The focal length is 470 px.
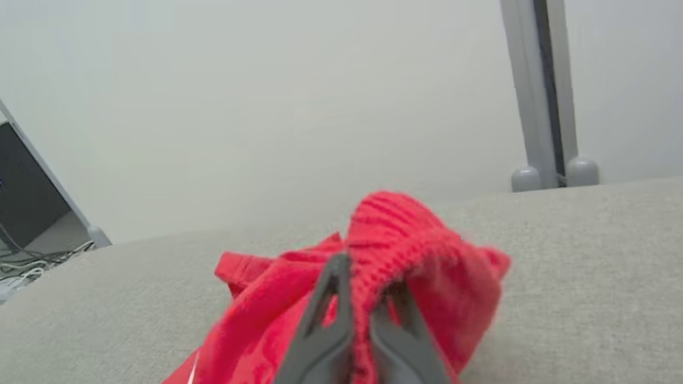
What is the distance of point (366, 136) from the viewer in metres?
0.698

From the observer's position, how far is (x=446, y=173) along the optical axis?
67.9 cm

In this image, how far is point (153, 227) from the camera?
98.7cm

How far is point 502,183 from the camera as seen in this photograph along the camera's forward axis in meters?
0.650

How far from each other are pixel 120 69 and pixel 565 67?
0.679 meters

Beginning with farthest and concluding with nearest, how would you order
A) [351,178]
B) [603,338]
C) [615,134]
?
[351,178] > [615,134] > [603,338]

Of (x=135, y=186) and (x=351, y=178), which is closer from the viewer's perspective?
(x=351, y=178)

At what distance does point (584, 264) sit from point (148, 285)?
372mm

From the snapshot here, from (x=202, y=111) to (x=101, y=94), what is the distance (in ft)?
0.672

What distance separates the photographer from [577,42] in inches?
21.45

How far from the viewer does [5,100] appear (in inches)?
37.08

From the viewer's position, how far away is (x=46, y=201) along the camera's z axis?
193.5 cm

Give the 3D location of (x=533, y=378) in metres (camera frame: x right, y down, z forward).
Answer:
(0.086, 0.084, 0.198)

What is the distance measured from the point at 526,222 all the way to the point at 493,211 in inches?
1.38

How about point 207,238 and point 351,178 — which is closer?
point 207,238

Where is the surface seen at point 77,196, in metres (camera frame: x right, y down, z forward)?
(-0.568, 0.010, 1.030)

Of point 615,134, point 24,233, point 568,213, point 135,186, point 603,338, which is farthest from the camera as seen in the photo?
point 24,233

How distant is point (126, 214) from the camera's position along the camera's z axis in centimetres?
100.1

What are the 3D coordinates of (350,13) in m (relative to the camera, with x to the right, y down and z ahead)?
(0.012, -0.229, 0.625)

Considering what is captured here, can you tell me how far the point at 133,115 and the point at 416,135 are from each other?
1.649 feet

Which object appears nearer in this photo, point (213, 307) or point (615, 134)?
point (213, 307)

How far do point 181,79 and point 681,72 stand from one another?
687 millimetres

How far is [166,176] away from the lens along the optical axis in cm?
89.5
